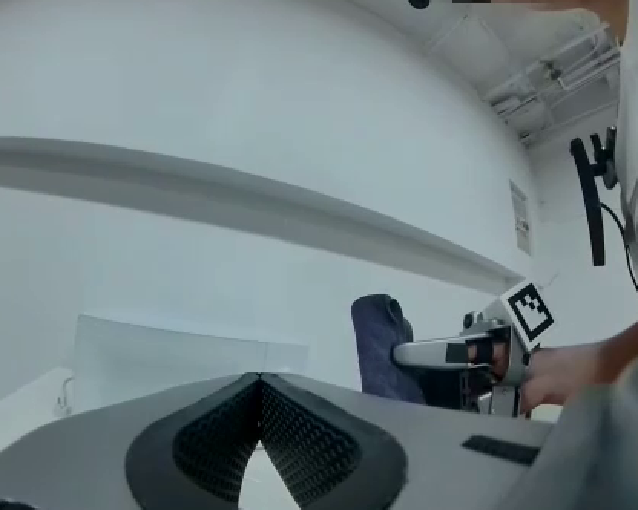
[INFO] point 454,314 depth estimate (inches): 54.7
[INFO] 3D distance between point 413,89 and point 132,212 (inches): 64.7
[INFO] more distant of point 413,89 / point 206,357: point 413,89
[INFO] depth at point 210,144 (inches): 26.1
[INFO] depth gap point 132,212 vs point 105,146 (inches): 5.9
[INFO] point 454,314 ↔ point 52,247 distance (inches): 80.3
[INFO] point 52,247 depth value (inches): 19.0
